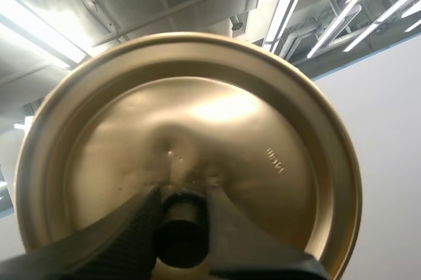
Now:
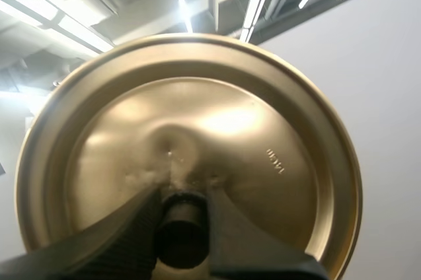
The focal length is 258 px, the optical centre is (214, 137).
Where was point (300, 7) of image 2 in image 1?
[308, 57]
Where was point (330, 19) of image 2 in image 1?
[335, 79]
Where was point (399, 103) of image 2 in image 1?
[403, 157]
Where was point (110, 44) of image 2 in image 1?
hidden
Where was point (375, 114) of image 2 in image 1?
[380, 166]
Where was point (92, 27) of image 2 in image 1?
hidden
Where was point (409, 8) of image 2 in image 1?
[405, 72]
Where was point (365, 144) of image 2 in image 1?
[372, 195]
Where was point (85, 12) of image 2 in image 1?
hidden
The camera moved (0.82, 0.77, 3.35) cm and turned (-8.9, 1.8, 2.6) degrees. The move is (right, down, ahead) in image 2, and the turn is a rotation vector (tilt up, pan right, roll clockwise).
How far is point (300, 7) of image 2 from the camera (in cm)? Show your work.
Same point in image 1: (308, 57)
Lens distortion: small
With the camera's turn undone = (308, 57) rotated by (8.9, -1.8, -2.6) degrees = (300, 7)
Parallax in x = 300 - 300 = 0 px, too small to triangulate
Estimated depth ~ 448.9 cm
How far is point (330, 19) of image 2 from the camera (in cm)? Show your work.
Same point in image 1: (335, 79)
Lens distortion: small
With the camera's turn undone = (335, 79) rotated by (8.9, -1.8, -2.6) degrees = (327, 31)
Parallax in y = 31 - 19 = 12 px
Pixels from centre = 31 - 137 = -106 px
Depth = (focal length * move down - pixels from centre * move ahead) / parallax = (258 * 0.77 - (-106) * 3.35) / 12 = (198.66 - (-355.1)) / 12 = 553.76 / 12 = 46.1 cm
